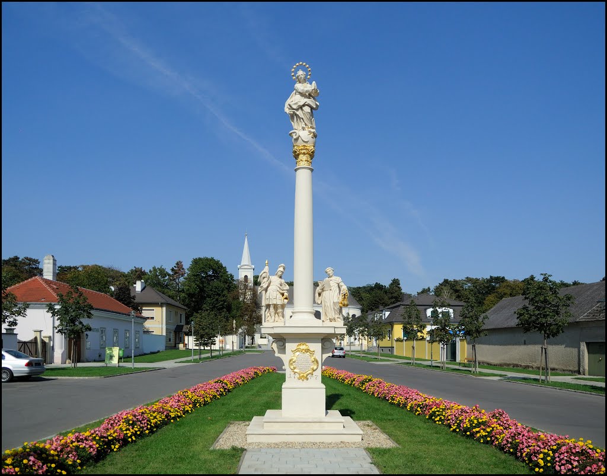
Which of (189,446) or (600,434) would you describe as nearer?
(189,446)

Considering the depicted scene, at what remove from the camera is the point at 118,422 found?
417 inches

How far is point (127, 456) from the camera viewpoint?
30.3 feet

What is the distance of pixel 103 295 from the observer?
53.2 m

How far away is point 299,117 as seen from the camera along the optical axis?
42.5ft

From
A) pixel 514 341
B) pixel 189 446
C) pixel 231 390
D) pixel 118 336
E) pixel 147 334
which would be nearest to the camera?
pixel 189 446

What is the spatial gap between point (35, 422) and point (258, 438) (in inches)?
243

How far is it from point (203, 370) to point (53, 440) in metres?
25.6

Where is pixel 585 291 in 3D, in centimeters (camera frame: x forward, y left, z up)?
(3716, -1925, -364)

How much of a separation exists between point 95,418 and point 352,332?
5388 centimetres

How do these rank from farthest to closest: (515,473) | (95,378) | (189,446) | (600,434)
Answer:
1. (95,378)
2. (600,434)
3. (189,446)
4. (515,473)

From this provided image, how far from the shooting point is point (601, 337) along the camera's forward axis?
30.3 m

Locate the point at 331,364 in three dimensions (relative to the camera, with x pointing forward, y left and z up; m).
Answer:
(42.69, -2.16, -9.91)

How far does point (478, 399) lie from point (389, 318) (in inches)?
2026

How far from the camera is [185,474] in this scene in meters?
8.03

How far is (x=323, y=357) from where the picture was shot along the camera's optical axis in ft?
40.4

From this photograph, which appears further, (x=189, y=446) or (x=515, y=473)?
(x=189, y=446)

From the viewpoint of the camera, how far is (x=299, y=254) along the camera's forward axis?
12.2 meters

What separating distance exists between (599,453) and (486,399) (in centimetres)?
1127

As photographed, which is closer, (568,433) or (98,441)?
(98,441)

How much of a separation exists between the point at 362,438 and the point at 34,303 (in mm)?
32951

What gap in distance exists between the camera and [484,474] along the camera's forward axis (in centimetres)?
825

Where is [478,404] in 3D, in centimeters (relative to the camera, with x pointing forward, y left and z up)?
(1695, -546, -519)
